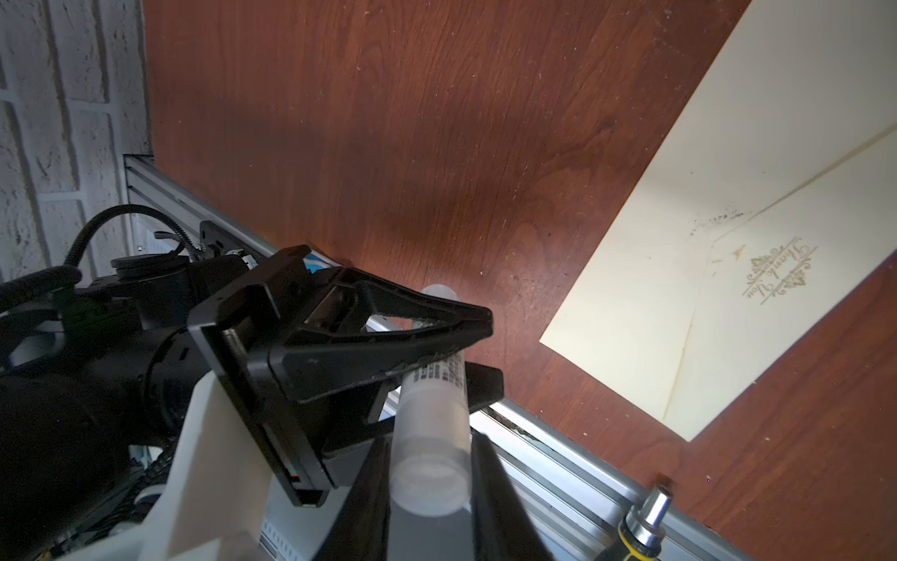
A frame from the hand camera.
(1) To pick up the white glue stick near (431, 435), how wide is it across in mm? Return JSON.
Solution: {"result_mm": 23}
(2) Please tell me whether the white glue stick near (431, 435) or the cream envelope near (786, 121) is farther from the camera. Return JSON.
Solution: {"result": "cream envelope"}
